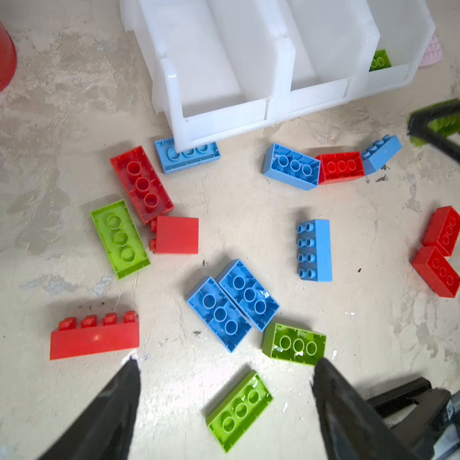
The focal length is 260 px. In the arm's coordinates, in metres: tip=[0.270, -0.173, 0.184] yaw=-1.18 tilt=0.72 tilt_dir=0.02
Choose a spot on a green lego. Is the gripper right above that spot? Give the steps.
Green lego: pixel (239, 410)
Where the gripper would land: (170, 313)
Gap right in the image ≈ 0.071 m
Gap up in the image ≈ -0.090 m
Image right, in the arm's axes = (cos(yaw), sin(yaw)) = (cos(-1.18), sin(-1.18)) = (0.381, -0.925)
Image up, in the arm's axes = (-sin(yaw), cos(yaw)) = (0.925, 0.381)
Move = gap right × image right + gap up × image up = 0.071 × (0.381, -0.925) + (-0.090) × (0.925, 0.381) = (-0.056, -0.100) m
New position = tip + move = (0.270, -0.173) + (-0.056, -0.100) = (0.214, -0.273) m
Length of the move = √((-0.056)² + (-0.100)²) = 0.115 m
Lined up (within 0.02 m)? 0.115 ≥ 0.02, so no
